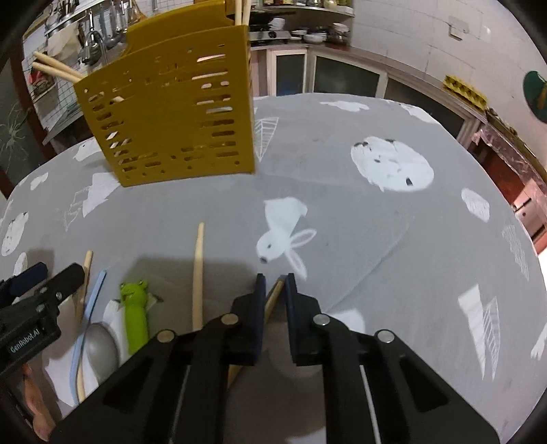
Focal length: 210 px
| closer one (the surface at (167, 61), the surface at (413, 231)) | The surface at (167, 61) |
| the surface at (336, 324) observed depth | 75 millimeters |
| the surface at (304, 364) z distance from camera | 67 millimeters |
